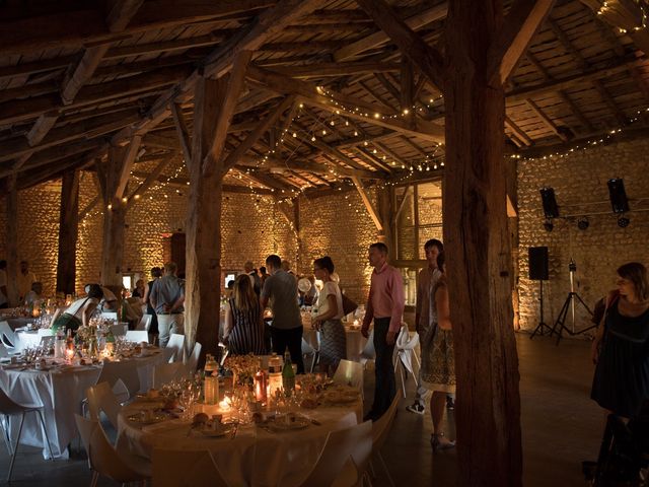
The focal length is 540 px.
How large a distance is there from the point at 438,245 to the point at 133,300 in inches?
311

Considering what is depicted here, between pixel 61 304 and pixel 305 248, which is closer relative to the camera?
pixel 61 304

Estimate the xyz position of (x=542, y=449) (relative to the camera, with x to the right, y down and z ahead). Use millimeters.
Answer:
(1841, 1747, 4547)

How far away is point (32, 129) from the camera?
7023mm

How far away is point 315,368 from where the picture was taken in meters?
7.94

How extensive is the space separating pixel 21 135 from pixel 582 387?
27.7 feet

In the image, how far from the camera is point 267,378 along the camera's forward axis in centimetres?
362

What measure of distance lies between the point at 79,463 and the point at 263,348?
183 centimetres

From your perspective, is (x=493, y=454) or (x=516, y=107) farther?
(x=516, y=107)

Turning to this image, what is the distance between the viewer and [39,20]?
3578 millimetres

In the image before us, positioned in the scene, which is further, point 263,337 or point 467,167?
point 263,337

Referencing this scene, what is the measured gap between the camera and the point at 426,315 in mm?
5418

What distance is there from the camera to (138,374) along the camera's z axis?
17.8 feet

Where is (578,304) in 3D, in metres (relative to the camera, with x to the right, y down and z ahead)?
(5.29, 1.28, 11.18)

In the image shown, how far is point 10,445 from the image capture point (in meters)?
4.75

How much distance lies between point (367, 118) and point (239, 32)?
3.44 metres

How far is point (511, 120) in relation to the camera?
11.3 metres

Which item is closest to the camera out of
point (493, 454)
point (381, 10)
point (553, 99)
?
point (493, 454)

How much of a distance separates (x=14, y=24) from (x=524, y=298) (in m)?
11.1

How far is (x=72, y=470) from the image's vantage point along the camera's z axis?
423 centimetres

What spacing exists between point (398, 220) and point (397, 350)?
8.95 m

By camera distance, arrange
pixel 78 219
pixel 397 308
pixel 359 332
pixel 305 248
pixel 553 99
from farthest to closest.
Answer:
1. pixel 305 248
2. pixel 78 219
3. pixel 553 99
4. pixel 359 332
5. pixel 397 308

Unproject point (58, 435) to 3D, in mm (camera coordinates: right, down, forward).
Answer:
(-2251, 1625, 4543)
